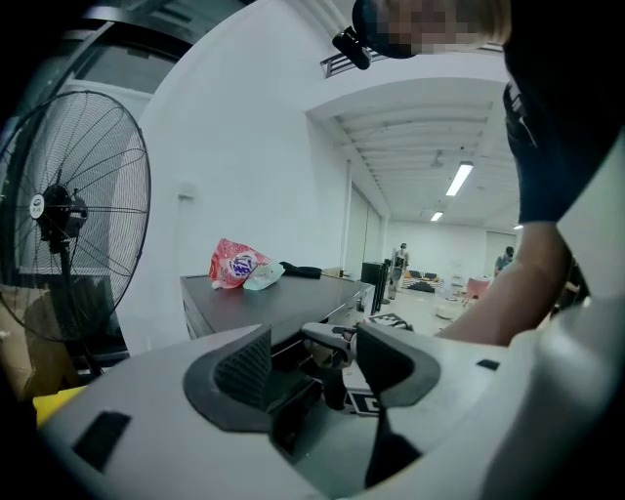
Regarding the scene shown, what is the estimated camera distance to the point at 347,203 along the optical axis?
2.234 meters

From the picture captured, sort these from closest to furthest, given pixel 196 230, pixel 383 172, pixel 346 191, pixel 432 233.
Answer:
pixel 196 230 < pixel 346 191 < pixel 383 172 < pixel 432 233

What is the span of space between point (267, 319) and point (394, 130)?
97.29 inches

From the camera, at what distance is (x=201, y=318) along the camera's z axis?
0.236 metres

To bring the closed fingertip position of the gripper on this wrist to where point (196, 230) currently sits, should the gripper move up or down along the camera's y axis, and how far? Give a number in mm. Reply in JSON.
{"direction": "up", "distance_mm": 164}

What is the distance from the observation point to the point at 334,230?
6.672 ft

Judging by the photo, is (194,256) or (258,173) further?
(258,173)

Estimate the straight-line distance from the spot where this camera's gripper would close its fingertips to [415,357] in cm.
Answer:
7.0

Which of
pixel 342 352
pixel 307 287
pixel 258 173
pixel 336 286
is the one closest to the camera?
pixel 342 352

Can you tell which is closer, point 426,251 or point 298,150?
point 298,150

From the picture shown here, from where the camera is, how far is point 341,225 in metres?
2.199

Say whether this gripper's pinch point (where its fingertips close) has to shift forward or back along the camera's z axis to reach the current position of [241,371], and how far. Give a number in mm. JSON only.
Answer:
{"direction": "back", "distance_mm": 45}

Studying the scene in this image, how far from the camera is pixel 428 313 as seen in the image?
8.228ft

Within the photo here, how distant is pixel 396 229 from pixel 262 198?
4.899 meters

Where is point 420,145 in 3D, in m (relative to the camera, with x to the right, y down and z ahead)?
(1.577, -1.571, 1.614)

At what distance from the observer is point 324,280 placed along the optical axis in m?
0.655

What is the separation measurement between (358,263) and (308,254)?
2281 mm

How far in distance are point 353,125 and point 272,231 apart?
185.6 cm

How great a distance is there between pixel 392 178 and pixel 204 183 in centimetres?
333.8

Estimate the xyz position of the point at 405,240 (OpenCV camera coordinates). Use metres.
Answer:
(3.093, -0.337, 4.484)

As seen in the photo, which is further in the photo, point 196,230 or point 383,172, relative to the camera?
point 383,172

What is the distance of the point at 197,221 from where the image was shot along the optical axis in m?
0.690

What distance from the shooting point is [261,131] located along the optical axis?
0.899 metres

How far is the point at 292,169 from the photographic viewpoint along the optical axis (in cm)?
122.7

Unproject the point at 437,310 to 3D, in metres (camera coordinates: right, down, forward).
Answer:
(2.633, 1.274, 2.479)

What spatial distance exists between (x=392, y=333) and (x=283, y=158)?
1.375 m

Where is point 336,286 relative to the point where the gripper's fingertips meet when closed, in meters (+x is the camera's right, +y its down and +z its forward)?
(0.081, 0.090, 0.461)
